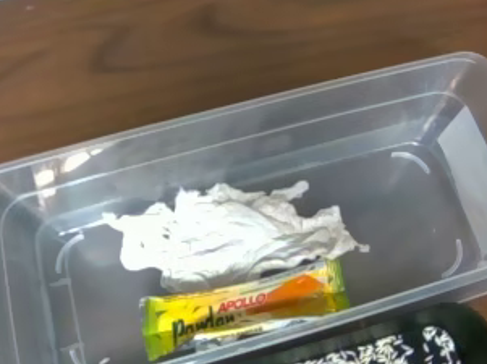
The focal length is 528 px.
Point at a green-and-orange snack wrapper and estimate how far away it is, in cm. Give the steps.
Pixel: (246, 309)
Endpoints: (144, 331), (340, 278)
Size in pixels = sqrt((340 - 144)^2 + (331 - 278)^2) = 203 px
Physical size: about 13.5 cm
Distance = focal length * physical size / size in pixels = 528 * 13.5 / 203 = 35.1 cm
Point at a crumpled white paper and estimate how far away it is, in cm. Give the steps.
Pixel: (228, 237)
Endpoints: (119, 257), (339, 208)
Size in pixels = sqrt((339 - 119)^2 + (257 - 208)^2) = 225 px
Physical size: about 15.6 cm
Distance = focal length * physical size / size in pixels = 528 * 15.6 / 225 = 36.6 cm
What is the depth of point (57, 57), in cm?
43.7
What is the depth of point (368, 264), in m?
0.38
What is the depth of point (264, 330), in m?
0.33
